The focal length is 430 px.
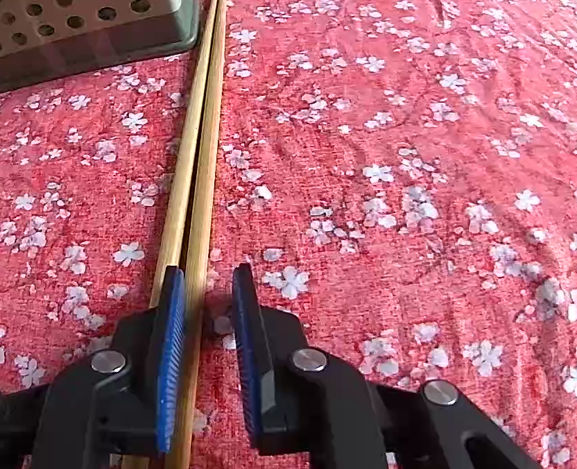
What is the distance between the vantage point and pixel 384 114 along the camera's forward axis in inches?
6.66

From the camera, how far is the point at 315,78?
0.18m

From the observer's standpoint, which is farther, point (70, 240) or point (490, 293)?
point (70, 240)

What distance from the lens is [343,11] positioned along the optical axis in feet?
0.68

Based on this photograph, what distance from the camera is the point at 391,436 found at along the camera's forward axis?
2.98 inches

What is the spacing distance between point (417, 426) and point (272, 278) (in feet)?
0.24

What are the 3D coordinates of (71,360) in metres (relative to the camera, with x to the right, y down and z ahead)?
(-0.070, 0.045, 0.126)

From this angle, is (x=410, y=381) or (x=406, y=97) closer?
(x=410, y=381)

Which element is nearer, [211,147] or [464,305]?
[464,305]

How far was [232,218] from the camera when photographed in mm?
150

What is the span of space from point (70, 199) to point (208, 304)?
77 mm

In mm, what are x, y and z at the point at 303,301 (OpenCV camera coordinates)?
(5, 21, 134)

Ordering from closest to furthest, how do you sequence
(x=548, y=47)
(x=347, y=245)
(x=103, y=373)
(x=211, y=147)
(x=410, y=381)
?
(x=103, y=373), (x=410, y=381), (x=347, y=245), (x=211, y=147), (x=548, y=47)

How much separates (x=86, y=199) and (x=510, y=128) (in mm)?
180

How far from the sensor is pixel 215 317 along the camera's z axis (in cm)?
13.2

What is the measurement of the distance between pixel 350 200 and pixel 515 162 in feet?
0.23

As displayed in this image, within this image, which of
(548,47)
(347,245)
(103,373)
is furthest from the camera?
(548,47)

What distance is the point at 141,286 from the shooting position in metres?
0.14

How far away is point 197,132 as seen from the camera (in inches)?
6.54

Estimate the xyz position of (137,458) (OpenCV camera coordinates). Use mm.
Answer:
(-41, 68, 109)

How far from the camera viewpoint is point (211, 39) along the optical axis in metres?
0.20

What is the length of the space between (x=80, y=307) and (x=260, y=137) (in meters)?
0.10

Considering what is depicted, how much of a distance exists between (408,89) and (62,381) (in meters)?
0.17
